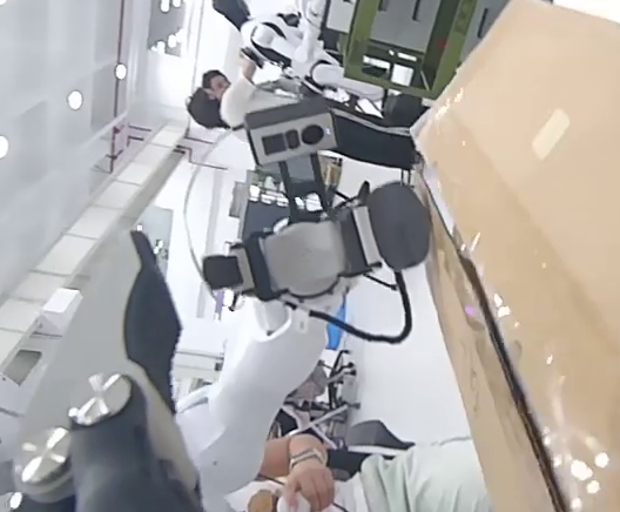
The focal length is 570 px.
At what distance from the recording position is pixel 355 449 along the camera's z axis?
1191 millimetres

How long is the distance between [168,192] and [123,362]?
23.602 ft

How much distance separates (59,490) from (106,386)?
1.4cm

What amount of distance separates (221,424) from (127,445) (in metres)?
0.573

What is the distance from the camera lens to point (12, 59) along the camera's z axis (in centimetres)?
574.6

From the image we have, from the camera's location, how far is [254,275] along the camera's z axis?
387mm

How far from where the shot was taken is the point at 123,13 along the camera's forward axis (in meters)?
6.920

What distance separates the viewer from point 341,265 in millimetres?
401

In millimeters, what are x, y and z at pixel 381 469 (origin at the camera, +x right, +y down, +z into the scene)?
(134, 418, 1117)

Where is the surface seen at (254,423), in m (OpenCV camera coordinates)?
(-0.058, 0.177, 0.631)

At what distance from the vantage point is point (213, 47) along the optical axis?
6.795 metres

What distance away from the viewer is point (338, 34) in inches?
82.85

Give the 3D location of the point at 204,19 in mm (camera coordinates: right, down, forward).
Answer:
(-1254, -2738, 6687)

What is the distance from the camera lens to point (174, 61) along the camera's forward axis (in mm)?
6988

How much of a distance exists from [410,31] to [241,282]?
1868mm

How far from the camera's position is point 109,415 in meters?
0.086
